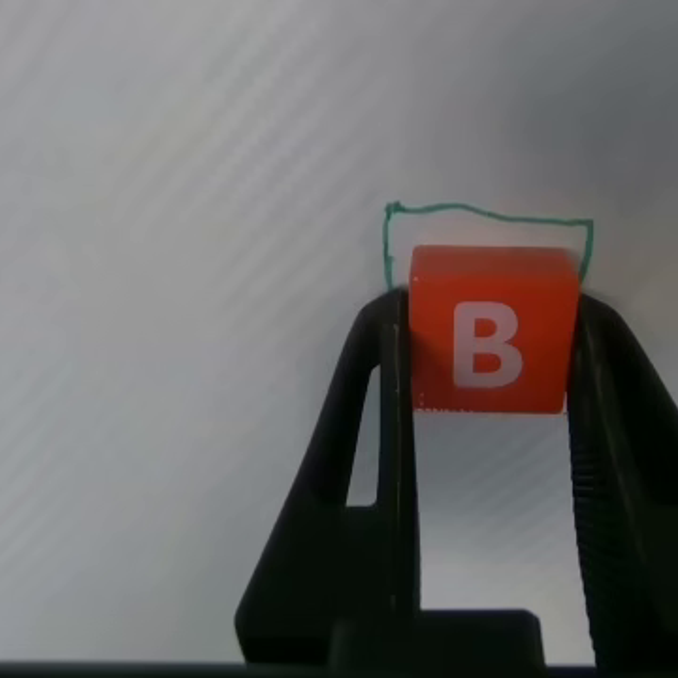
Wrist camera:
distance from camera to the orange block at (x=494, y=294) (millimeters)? 108 millimeters
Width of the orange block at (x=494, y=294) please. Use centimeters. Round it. 3 centimeters
